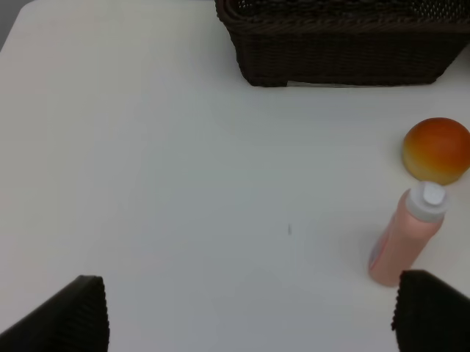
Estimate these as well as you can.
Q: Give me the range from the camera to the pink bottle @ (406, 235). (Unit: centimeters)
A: 31.6 centimetres
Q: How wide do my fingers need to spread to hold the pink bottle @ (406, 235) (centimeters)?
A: 3.1 centimetres
